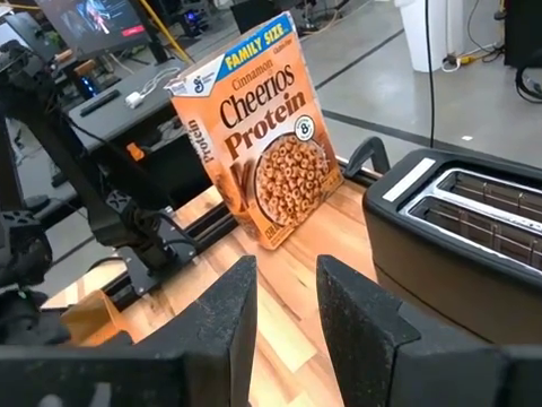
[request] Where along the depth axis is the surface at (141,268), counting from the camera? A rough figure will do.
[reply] 67 centimetres
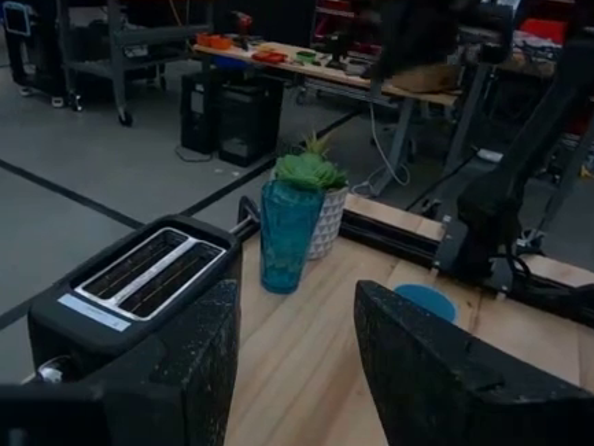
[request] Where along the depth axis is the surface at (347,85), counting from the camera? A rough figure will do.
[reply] 288 centimetres
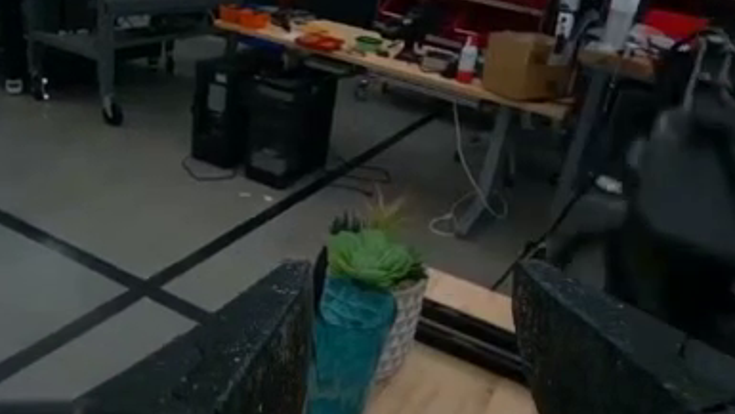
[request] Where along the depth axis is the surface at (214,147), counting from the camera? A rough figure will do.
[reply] 326 centimetres
